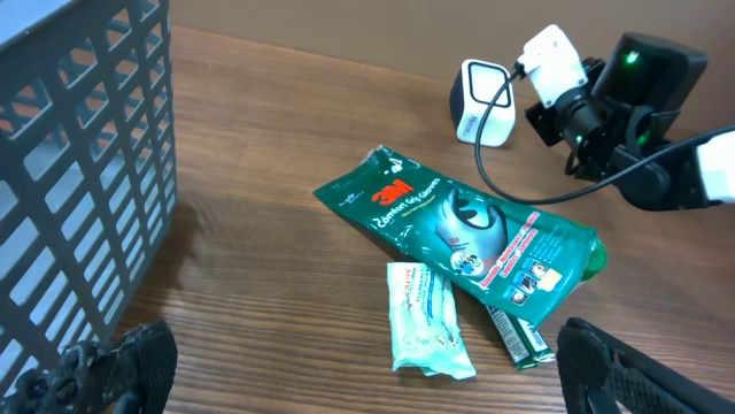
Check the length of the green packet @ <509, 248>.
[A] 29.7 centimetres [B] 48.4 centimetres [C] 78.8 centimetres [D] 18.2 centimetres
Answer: A
